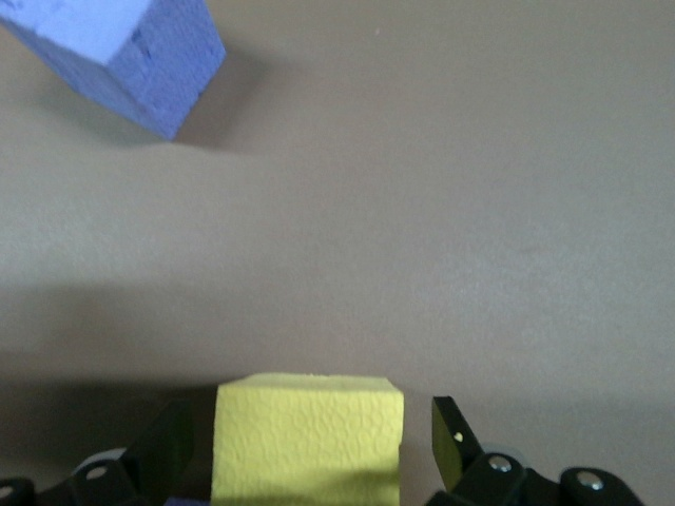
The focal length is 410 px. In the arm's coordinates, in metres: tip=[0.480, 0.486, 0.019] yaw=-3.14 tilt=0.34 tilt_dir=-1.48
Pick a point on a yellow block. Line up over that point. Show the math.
Yellow block: at (301, 440)
Spot straight below the gripper: (313, 403)
Offset right in the picture ≈ -0.001 m
Offset up in the picture ≈ -0.007 m
Picture right, in the arm's axes = (cos(yaw), sin(yaw)) = (cos(-3.14), sin(-3.14)) = (-1.000, -0.002)
Picture up, in the arm's axes = (-sin(yaw), cos(yaw)) = (0.002, -1.000)
Move = offset right × picture right + offset up × picture up = -0.001 × (-1.000, -0.002) + (-0.007) × (0.002, -1.000) = (0.001, 0.007) m
Target = tip + move = (0.480, 0.486) + (0.001, 0.007) = (0.481, 0.493) m
Distance to move = √(0.001² + 0.007²) = 0.007 m
Lined up before moving (within 0.02 m)? 0.007 < 0.02, so yes
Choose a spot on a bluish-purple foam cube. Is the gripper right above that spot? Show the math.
Bluish-purple foam cube: at (141, 57)
Spot straight below the gripper: (313, 403)
Offset right in the picture ≈ -0.069 m
Offset up in the picture ≈ 0.140 m
Picture right, in the arm's axes = (cos(yaw), sin(yaw)) = (cos(-3.14), sin(-3.14)) = (-1.000, -0.002)
Picture up, in the arm's axes = (-sin(yaw), cos(yaw)) = (0.002, -1.000)
Move = offset right × picture right + offset up × picture up = -0.069 × (-1.000, -0.002) + 0.140 × (0.002, -1.000) = (0.069, -0.140) m
Target = tip + move = (0.480, 0.486) + (0.069, -0.140) = (0.549, 0.346) m
Distance to move = √(0.069² + (-0.140)²) = 0.156 m
Lined up (within 0.02 m)? 0.156 ≥ 0.02, so no
